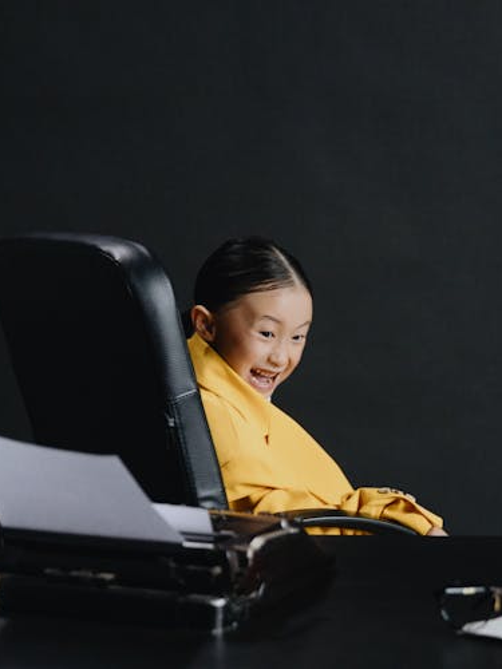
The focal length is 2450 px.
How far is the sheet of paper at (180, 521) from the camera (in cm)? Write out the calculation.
Opposite edges: (155, 511), (211, 519)
Physical size ~ 5.6 cm
Size in the image = sqrt((211 - 155)**2 + (519 - 511)**2) = 57 px
Depth = focal length * physical size / size in the image = 2450 * 5.6 / 57 = 240.7 cm
